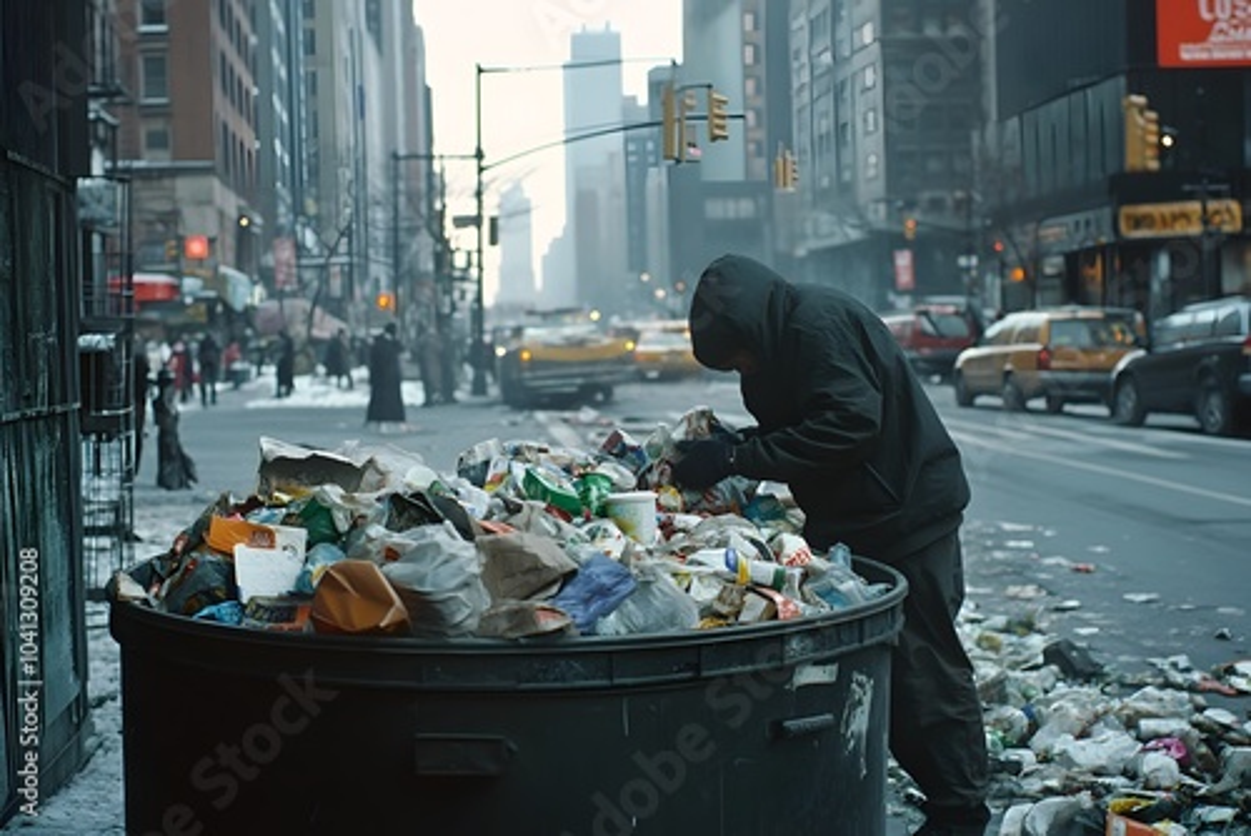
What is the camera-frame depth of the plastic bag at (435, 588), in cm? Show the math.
Edge pixels: (435, 525), (435, 637)
Real span parallel to the image plane ≈ 21.8 cm
Span in the image = 637 - 525 = 112 px
Focal length ≈ 1790 px
Distance = focal length × real span / span in the image = 1790 × 21.8 / 112 = 348.4 cm
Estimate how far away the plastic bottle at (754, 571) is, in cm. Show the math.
Edge pixels: (724, 561), (785, 582)
Real span parallel to the image plane ≈ 14.4 cm
Span in the image = √((785 - 724)² + (582 - 561)²) = 65 px
Distance = focal length × real span / span in the image = 1790 × 14.4 / 65 = 396.6 cm
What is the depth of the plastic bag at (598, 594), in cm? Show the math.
Edge pixels: (627, 567), (571, 625)
Real span parallel to the image plane ≈ 16.6 cm
Span in the image = √((627 - 571)² + (625 - 567)²) = 81 px
Distance = focal length × real span / span in the image = 1790 × 16.6 / 81 = 366.8 cm
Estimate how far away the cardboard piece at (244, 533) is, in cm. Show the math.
Edge pixels: (208, 525), (275, 546)
Real span parallel to the image plane ≈ 16.0 cm
Span in the image = √((275 - 208)² + (546 - 525)²) = 70 px
Distance = focal length × real span / span in the image = 1790 × 16.0 / 70 = 409.1 cm
